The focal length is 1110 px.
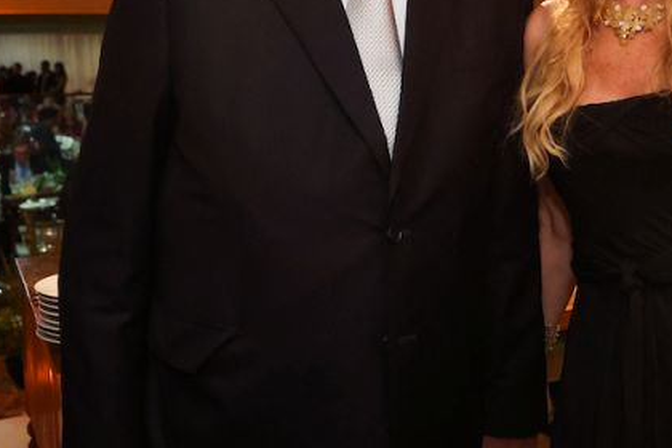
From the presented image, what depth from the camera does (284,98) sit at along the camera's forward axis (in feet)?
4.69

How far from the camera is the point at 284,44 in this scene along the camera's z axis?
1434 mm

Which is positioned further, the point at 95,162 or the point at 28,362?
the point at 28,362

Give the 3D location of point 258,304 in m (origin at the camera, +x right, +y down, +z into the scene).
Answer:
(-0.10, 0.10, 1.46)

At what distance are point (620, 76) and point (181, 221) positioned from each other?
2.17 ft

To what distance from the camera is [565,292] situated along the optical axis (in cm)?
184

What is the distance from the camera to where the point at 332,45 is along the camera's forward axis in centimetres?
142

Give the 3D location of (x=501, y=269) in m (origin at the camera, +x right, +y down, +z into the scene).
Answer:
(0.25, 0.07, 1.66)

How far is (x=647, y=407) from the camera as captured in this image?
1.56 m

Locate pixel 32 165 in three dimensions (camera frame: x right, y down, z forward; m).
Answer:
(-1.23, -0.25, 4.77)

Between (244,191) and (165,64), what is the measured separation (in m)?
0.19

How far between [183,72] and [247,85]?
0.08 meters

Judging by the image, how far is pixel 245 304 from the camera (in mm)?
1467

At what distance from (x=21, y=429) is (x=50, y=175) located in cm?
104

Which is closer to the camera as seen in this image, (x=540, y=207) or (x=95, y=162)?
(x=95, y=162)

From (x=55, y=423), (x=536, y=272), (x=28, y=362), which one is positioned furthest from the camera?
(x=28, y=362)

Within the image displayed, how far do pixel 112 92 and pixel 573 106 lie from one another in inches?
25.1

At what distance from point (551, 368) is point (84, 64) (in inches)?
129

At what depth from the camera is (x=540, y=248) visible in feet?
5.78

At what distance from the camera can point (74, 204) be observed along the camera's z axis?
1505 millimetres

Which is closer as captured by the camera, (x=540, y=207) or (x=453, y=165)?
(x=453, y=165)

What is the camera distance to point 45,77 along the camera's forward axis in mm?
5416

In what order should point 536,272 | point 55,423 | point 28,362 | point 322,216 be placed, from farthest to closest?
point 28,362, point 55,423, point 536,272, point 322,216
